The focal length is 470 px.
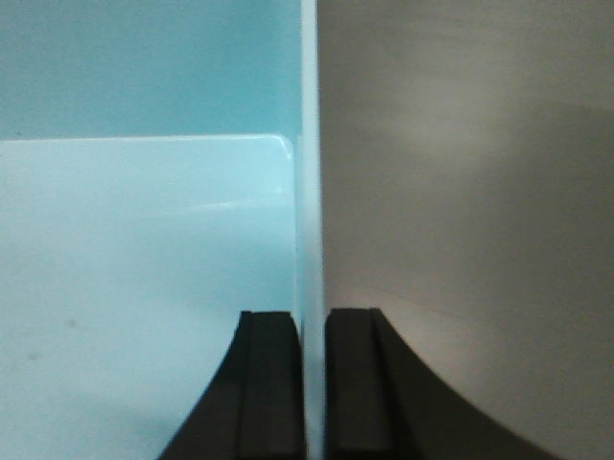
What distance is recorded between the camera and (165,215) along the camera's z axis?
0.232 m

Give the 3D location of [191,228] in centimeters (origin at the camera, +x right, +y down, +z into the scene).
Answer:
(-5.6, 0.7, 23.1)

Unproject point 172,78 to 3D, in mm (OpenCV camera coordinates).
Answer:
(-63, -63, 222)

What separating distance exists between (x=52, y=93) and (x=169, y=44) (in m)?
0.063

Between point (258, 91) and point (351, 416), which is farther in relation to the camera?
point (258, 91)

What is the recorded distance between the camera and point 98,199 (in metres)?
0.232

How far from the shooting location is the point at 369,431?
72 millimetres

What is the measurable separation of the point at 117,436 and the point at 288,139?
15.6 centimetres

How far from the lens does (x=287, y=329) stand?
10.3 centimetres

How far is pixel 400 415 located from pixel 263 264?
15.4 centimetres

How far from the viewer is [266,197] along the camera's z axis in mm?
236

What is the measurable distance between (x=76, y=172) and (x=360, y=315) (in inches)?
7.31

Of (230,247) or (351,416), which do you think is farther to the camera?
(230,247)

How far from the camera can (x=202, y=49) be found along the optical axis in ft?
0.700

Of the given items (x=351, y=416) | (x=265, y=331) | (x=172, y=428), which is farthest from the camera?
(x=172, y=428)

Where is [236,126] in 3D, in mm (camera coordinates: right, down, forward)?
(-36, -45, 244)

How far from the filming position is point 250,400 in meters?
0.082

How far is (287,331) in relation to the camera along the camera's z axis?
0.336ft

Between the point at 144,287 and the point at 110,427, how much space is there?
0.059 meters

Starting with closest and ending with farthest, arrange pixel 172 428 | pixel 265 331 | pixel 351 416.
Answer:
pixel 351 416
pixel 265 331
pixel 172 428

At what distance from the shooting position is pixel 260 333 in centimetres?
10.2

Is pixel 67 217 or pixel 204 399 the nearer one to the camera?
pixel 204 399
